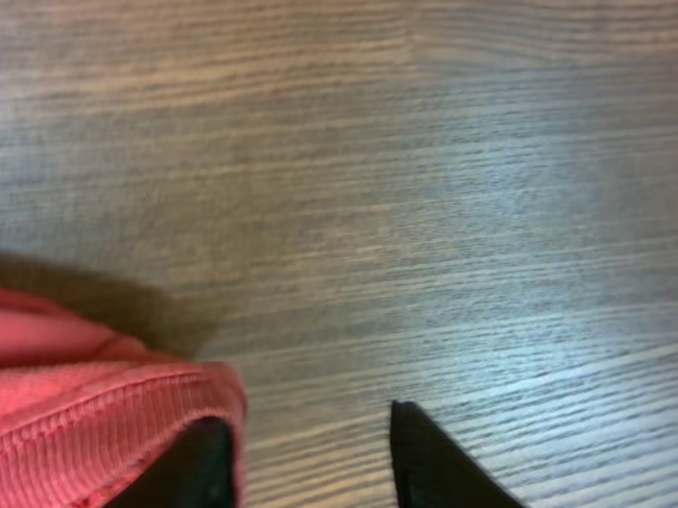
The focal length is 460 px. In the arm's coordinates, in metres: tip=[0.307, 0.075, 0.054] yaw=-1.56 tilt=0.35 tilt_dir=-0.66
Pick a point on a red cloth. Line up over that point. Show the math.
Red cloth: at (33, 408)
Spot straight below the gripper: (280, 324)
Error right in the image ~ -0.070 m
Error up in the image ~ -0.012 m
Image right, in the arm's axes = (cos(yaw), sin(yaw)) = (cos(-1.56), sin(-1.56)) = (0.011, -1.000)
Image up, in the arm's axes = (-sin(yaw), cos(yaw)) = (1.000, 0.011)
Move = error right * image right + error up * image up = -0.070 * (0.011, -1.000) + (-0.012) * (1.000, 0.011) = (-0.013, 0.070) m
New position = tip + move = (0.307, 0.075) + (-0.013, 0.070) = (0.294, 0.145) m
Distance to move = sqrt((-0.013)**2 + 0.070**2) = 0.071 m
Already lined up (within 0.02 m)? 0.071 >= 0.02, so no
